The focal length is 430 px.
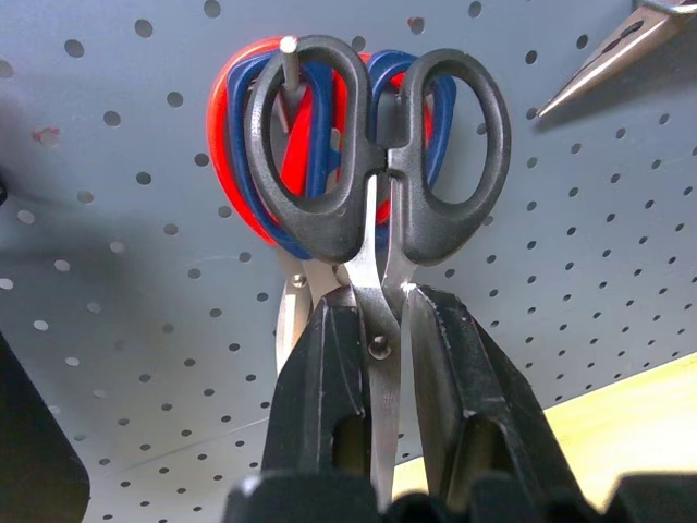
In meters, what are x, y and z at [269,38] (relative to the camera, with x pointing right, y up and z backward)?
(-0.028, 0.080, -0.152)

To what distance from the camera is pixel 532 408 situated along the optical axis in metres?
0.066

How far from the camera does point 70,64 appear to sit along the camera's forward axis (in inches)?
5.66

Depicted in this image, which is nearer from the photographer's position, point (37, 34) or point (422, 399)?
point (422, 399)

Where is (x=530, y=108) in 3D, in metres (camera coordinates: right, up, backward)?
(0.082, 0.069, -0.190)

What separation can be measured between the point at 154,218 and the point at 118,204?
1.4cm

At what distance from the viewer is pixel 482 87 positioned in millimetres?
105

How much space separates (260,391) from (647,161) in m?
0.242

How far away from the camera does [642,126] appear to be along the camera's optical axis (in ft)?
0.682

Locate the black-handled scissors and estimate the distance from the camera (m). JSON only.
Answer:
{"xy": [375, 163], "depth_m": 0.096}

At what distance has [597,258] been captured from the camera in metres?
0.250

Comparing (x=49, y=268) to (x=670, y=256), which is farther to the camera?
(x=670, y=256)

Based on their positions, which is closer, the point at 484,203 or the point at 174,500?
the point at 484,203

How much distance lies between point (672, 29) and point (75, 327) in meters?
0.278

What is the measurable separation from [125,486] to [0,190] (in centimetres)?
19.7

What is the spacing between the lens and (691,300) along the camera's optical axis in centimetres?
29.5

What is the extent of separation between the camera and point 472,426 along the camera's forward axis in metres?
0.064

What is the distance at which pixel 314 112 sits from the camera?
0.123 meters
